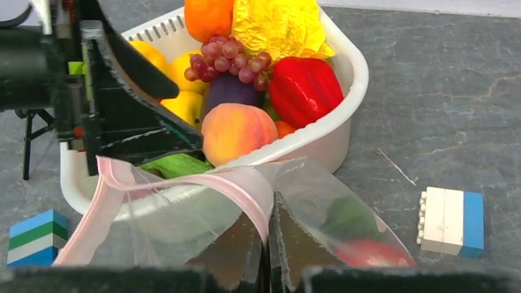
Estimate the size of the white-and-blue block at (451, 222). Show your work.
Physical size ~ 7.0 cm
Edge pixels: (449, 254), (455, 190)
Size in the image = sqrt((455 - 449)**2 + (254 - 190)**2) = 64 px
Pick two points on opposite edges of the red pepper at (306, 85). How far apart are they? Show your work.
Physical size ~ 7.7 cm
Edge pixels: (271, 104), (333, 72)
Size in the image = sqrt((333 - 271)**2 + (104 - 72)**2) = 70 px
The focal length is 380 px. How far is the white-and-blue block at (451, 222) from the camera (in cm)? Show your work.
Depth = focal length * physical size / size in the image = 380 * 7.0 / 64 = 41.6 cm
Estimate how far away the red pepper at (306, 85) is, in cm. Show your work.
Depth = focal length * physical size / size in the image = 380 * 7.7 / 70 = 41.8 cm
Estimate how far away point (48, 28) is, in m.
0.225
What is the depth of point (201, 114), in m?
0.463
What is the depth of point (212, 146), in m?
0.379
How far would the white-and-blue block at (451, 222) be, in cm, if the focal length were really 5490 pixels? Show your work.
Depth = focal length * physical size / size in the image = 5490 * 7.0 / 64 = 600.5 cm
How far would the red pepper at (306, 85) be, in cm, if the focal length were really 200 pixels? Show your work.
Depth = focal length * physical size / size in the image = 200 * 7.7 / 70 = 22.0 cm
